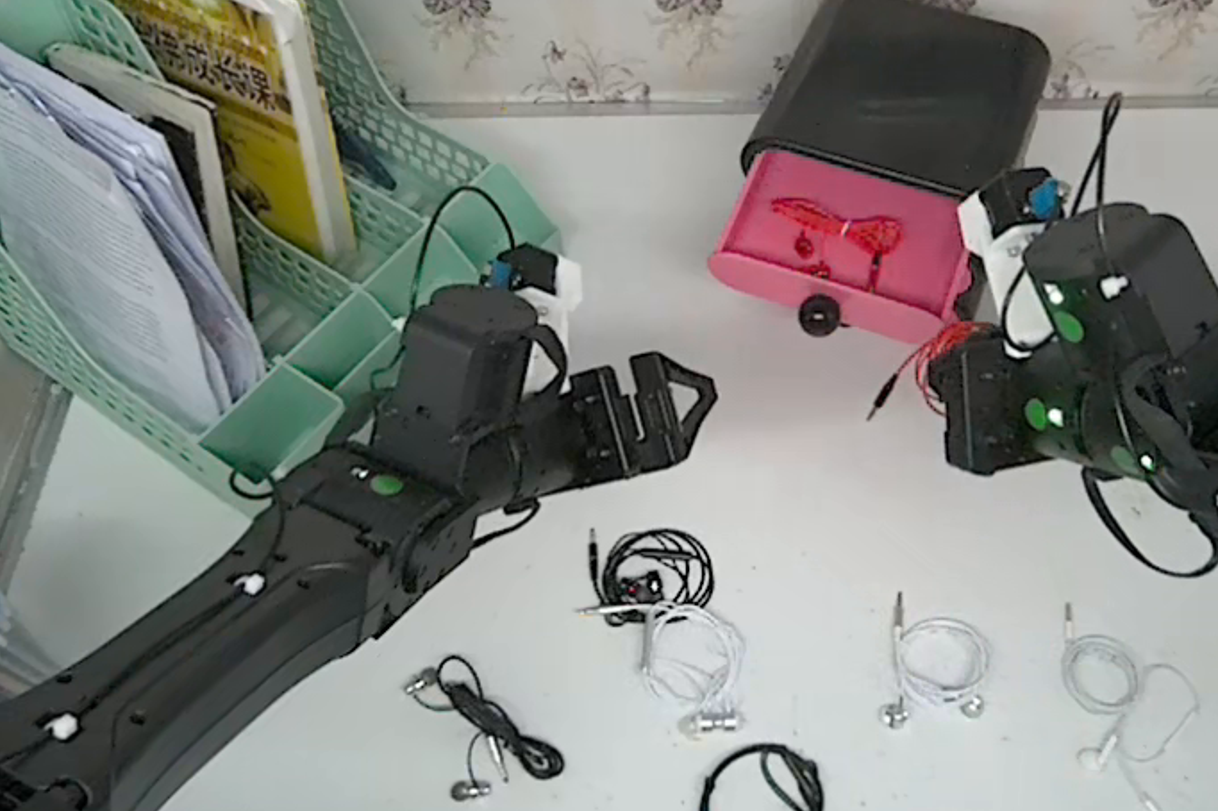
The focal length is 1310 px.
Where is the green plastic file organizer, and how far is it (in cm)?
(424, 238), 102.7 cm
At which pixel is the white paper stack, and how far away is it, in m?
(86, 192), 0.848 m
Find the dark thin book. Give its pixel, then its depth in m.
(181, 120), 0.929 m
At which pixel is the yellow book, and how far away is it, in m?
(240, 40), 0.933 m
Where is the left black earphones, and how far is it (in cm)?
(454, 683), 88.2 cm
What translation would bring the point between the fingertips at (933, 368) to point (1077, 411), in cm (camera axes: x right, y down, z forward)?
4.1, 0.4, -15.3
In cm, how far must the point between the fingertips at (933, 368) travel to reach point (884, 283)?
20.1
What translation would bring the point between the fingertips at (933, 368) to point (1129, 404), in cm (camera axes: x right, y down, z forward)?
4.3, -0.9, -22.1
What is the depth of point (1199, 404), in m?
0.53
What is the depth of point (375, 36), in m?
1.20
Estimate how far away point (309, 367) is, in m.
0.95
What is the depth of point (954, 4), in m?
1.20
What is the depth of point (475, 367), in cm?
64.8
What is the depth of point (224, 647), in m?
0.51
